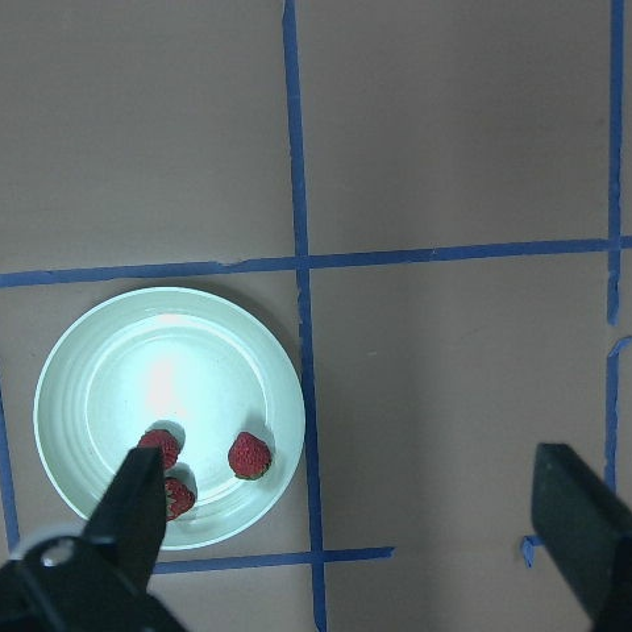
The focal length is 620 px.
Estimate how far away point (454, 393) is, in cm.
47.9
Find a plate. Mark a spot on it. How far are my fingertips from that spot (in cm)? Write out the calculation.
Where the fingertips would meet: pixel (347, 463), depth ~ 15.9 cm
Plate: pixel (174, 369), depth ~ 46.2 cm
Forward = object depth - fingertip depth = 46.2 - 15.9 = 30.3 cm
Right of the fingertips ~ -10.8 cm
Down from the fingertips ~ 0.3 cm
Distance = sqrt(forward**2 + right**2 + down**2) = sqrt(30.3**2 + (-10.8)**2 + 0.3**2) = 32.2 cm
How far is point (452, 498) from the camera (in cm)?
49.0
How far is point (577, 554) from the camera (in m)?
0.122
